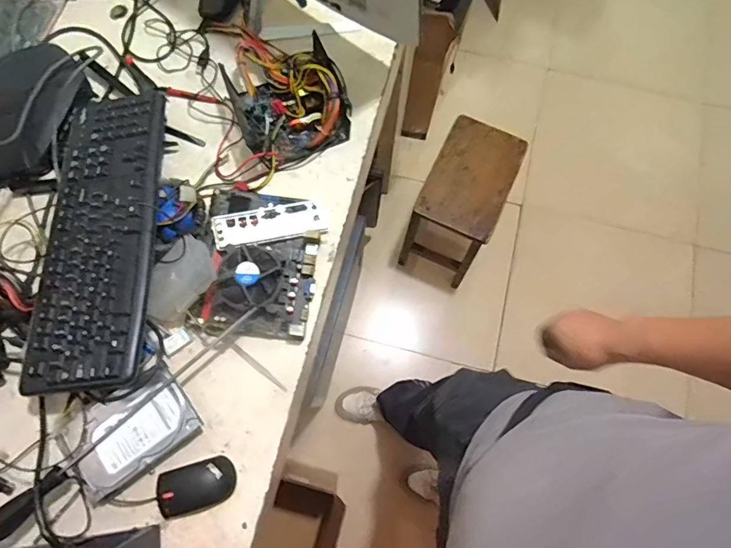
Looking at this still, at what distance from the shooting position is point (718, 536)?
19.9 centimetres

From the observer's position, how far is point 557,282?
1.832 m

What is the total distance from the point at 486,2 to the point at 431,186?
1.015 m

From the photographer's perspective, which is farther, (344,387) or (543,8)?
(543,8)

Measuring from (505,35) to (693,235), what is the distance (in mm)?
1008

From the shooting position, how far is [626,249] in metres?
1.671

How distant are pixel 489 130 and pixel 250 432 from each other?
98.2 cm

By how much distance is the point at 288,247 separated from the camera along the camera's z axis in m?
0.654

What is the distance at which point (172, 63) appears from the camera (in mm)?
732

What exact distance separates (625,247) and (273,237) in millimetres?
1500

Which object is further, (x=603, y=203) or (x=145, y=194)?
(x=603, y=203)

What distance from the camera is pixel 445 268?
1.448 meters

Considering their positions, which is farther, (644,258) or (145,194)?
(644,258)

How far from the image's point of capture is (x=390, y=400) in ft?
3.657

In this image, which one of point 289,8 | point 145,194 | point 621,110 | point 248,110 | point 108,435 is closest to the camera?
point 108,435

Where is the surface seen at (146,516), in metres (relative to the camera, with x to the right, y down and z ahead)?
(-0.281, 0.310, 0.562)

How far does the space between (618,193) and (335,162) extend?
1.331 metres

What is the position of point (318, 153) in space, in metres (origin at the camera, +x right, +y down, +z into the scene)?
(-0.076, -0.191, 0.705)

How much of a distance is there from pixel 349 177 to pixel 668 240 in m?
1.398

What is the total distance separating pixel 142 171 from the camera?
0.615m

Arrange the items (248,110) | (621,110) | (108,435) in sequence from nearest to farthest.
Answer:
(108,435) → (248,110) → (621,110)

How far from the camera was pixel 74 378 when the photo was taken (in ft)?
1.694

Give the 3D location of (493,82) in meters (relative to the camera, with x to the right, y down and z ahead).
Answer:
(0.490, -0.735, 1.711)
